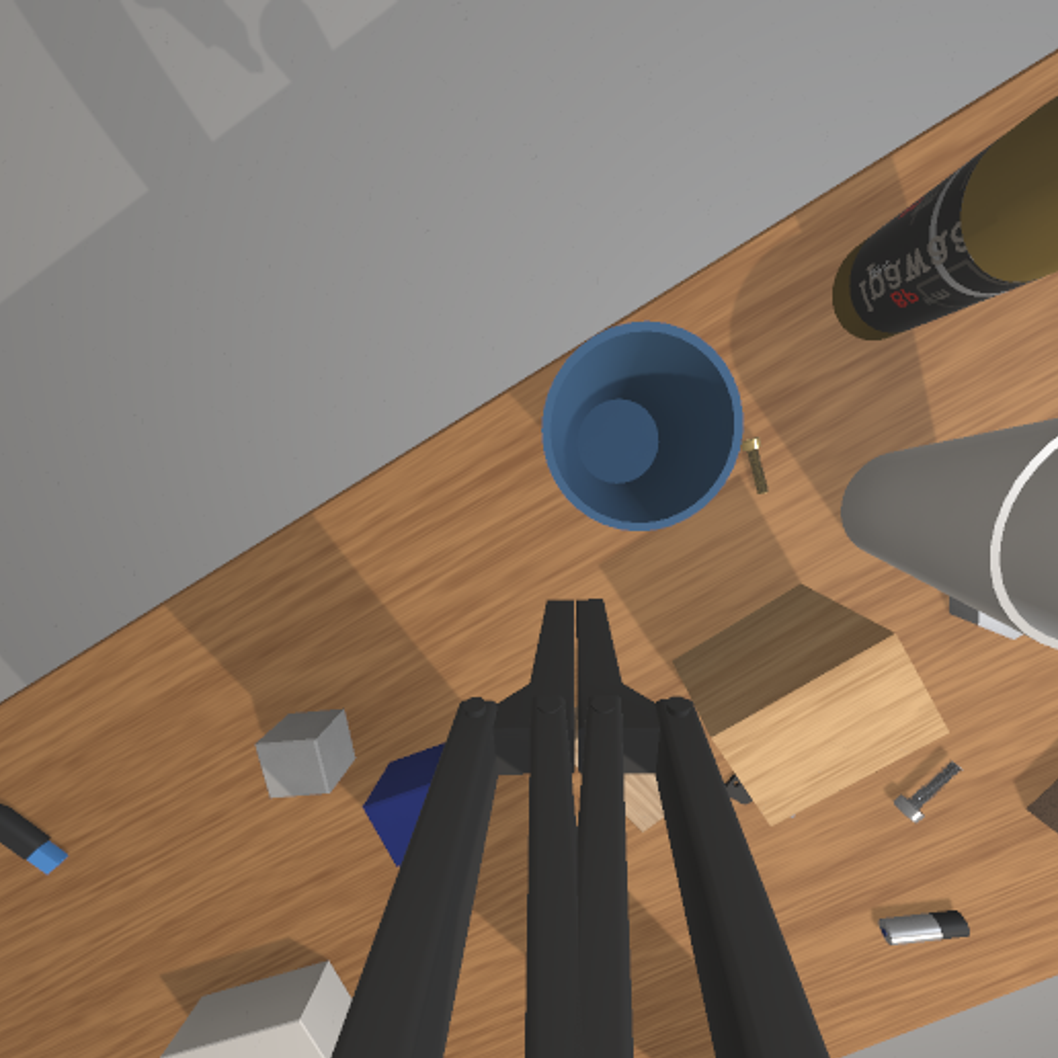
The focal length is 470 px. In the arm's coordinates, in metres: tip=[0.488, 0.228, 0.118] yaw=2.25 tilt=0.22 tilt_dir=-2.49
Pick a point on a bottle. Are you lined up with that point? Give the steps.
Bottle: at (1005, 214)
Where the gripper would land: (573, 546)
Offset right in the image ≈ 0.132 m
Offset up in the image ≈ 0.117 m
Image right, in the arm's axes = (cos(yaw), sin(yaw)) = (cos(2.25), sin(2.25)) = (-0.628, 0.778)
Image up, in the arm's axes = (-sin(yaw), cos(yaw)) = (-0.778, -0.628)
Move = offset right · image right + offset up · image up = 0.132 · (-0.628, 0.778) + 0.117 · (-0.778, -0.628) = (-0.174, 0.029) m
New position = tip + move = (0.488, 0.228) + (-0.174, 0.029) = (0.314, 0.257) m
Length of the move = √((-0.174)² + 0.029²) = 0.176 m
Lined up (within 0.02 m)? 0.176 ≥ 0.02, so no
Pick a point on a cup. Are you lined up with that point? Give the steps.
Cup: at (642, 425)
Where the gripper would land: (573, 546)
Offset right in the image ≈ 0.037 m
Offset up in the image ≈ 0.064 m
Image right, in the arm's axes = (cos(yaw), sin(yaw)) = (cos(2.25), sin(2.25)) = (-0.628, 0.778)
Image up, in the arm's axes = (-sin(yaw), cos(yaw)) = (-0.778, -0.628)
Move = offset right · image right + offset up · image up = 0.037 · (-0.628, 0.778) + 0.064 · (-0.778, -0.628) = (-0.073, -0.011) m
New position = tip + move = (0.488, 0.228) + (-0.073, -0.011) = (0.415, 0.217) m
Length of the move = √((-0.073)² + (-0.011)²) = 0.074 m
Lined up (within 0.02 m)? 0.074 ≥ 0.02, so no
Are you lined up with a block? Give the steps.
Block: at (806, 700)
Where the gripper would land: (573, 546)
Offset right in the image ≈ 0.097 m
Offset up in the image ≈ -0.052 m
Image right, in the arm's axes = (cos(yaw), sin(yaw)) = (cos(2.25), sin(2.25)) = (-0.628, 0.778)
Image up, in the arm's axes = (-sin(yaw), cos(yaw)) = (-0.778, -0.628)
Move = offset right · image right + offset up · image up = 0.097 · (-0.628, 0.778) + (-0.052) · (-0.778, -0.628) = (-0.020, 0.108) m
New position = tip + move = (0.488, 0.228) + (-0.020, 0.108) = (0.468, 0.336) m
Length of the move = √((-0.020)² + 0.108²) = 0.110 m
Lined up (within 0.02 m)? 0.110 ≥ 0.02, so no
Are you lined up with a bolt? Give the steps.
Bolt: at (755, 464)
Where the gripper would land: (573, 546)
Offset right in the image ≈ 0.096 m
Offset up in the image ≈ 0.044 m
Image right, in the arm's axes = (cos(yaw), sin(yaw)) = (cos(2.25), sin(2.25)) = (-0.628, 0.778)
Image up, in the arm's axes = (-sin(yaw), cos(yaw)) = (-0.778, -0.628)
Move = offset right · image right + offset up · image up = 0.096 · (-0.628, 0.778) + 0.044 · (-0.778, -0.628) = (-0.095, 0.047) m
New position = tip + move = (0.488, 0.228) + (-0.095, 0.047) = (0.393, 0.275) m
Length of the move = √((-0.095)² + 0.047²) = 0.106 m
Lined up (within 0.02 m)? 0.106 ≥ 0.02, so no
